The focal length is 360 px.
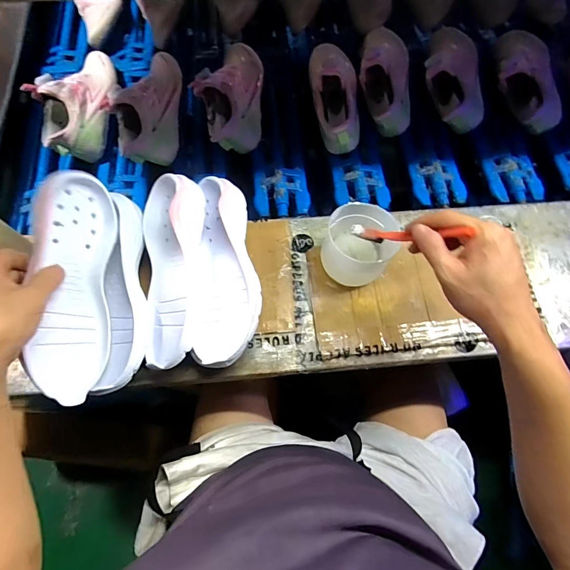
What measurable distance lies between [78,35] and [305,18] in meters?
0.483

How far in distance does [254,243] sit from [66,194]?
0.796ft

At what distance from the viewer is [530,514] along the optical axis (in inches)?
13.24

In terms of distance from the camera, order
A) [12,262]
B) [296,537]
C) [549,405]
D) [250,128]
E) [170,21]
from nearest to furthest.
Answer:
[296,537], [549,405], [12,262], [250,128], [170,21]

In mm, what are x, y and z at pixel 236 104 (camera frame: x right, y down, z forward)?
(-83, -308, 616)

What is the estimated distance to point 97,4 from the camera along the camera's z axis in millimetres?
740

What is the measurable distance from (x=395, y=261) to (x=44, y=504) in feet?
3.785

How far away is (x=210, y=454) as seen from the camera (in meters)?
0.505

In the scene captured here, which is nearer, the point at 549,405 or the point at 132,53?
the point at 549,405

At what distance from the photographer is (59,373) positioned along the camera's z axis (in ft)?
1.283

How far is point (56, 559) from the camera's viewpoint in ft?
3.244

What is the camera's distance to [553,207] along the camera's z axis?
1.910ft

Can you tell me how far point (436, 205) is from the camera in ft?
2.027

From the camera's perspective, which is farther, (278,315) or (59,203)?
(278,315)

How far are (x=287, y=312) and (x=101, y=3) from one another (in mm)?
761

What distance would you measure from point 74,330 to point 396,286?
16.54 inches

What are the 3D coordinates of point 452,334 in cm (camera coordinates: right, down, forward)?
(23.3, 6.9, 50.0)

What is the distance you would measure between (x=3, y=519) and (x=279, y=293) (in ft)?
1.185

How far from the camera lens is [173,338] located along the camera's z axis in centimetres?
47.1

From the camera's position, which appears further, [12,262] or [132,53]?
[132,53]

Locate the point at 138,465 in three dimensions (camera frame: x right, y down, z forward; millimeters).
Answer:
(-331, 406, 812)

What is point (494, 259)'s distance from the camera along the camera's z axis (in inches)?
12.11

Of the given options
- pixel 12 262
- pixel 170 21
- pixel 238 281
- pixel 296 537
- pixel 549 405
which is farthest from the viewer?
pixel 170 21
